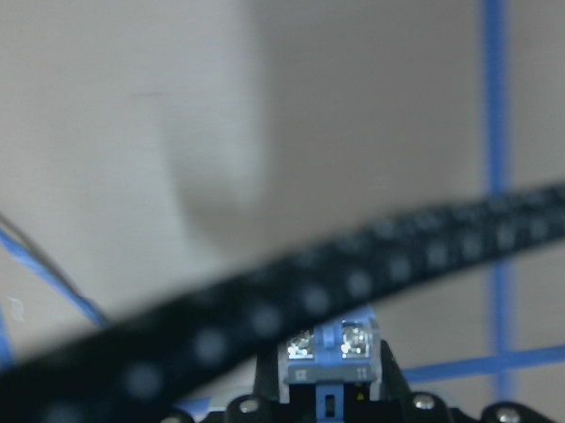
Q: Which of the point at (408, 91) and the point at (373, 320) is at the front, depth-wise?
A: Closer: the point at (373, 320)
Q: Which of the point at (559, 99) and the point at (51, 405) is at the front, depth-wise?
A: Closer: the point at (51, 405)
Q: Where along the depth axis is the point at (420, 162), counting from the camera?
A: Approximately 0.187 m.
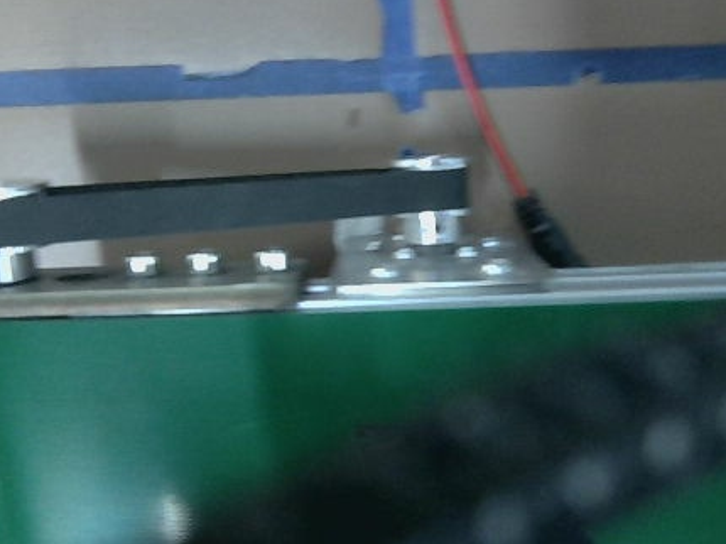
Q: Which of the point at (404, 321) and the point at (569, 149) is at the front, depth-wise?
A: Closer: the point at (404, 321)
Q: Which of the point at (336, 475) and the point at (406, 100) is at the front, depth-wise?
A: Closer: the point at (336, 475)
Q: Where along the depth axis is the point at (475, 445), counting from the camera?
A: Approximately 0.144 m.
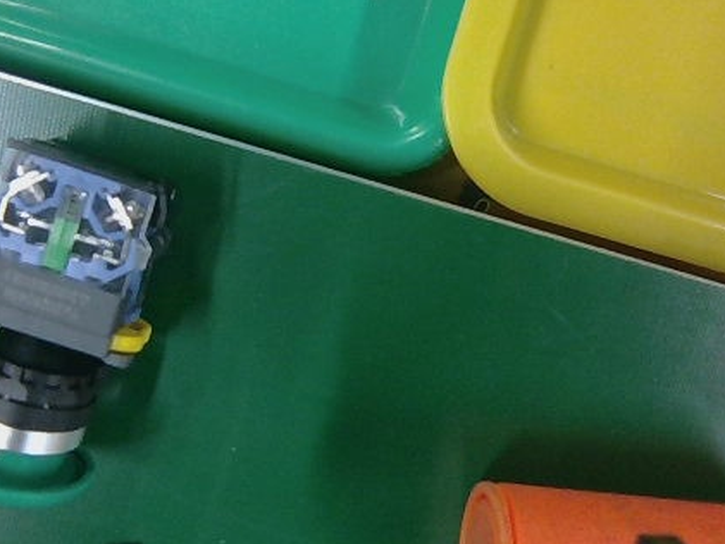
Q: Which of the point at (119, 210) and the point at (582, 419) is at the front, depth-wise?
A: Closer: the point at (119, 210)
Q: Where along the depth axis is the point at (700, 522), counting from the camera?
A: Approximately 0.187 m.
